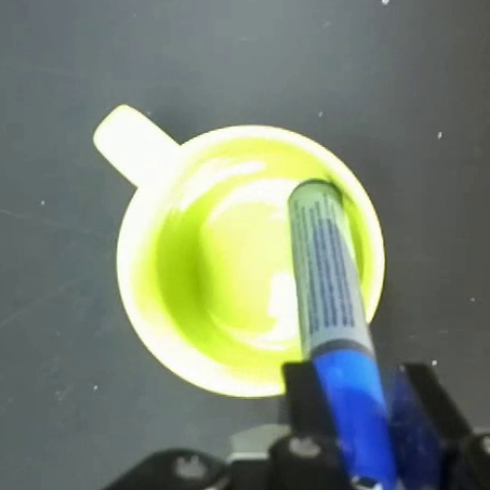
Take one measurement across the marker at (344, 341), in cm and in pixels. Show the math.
True size: about 1.7 cm
Edges: (302, 350), (369, 336)
Size in the image = sqrt((369 - 302)^2 + (350 - 336)^2) = 68 px
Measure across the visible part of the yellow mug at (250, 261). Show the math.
True size: about 8.6 cm
Edges: (227, 128), (273, 393)
Size in the image = sqrt((273 - 227)^2 + (393 - 128)^2) = 269 px
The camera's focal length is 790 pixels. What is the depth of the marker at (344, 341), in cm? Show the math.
Depth = focal length * true size / size in the image = 790 * 1.7 / 68 = 19.8 cm
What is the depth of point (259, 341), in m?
0.34
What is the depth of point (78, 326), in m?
0.37
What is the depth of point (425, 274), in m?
0.34
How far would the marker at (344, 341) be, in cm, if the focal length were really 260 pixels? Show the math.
Depth = focal length * true size / size in the image = 260 * 1.7 / 68 = 6.5 cm
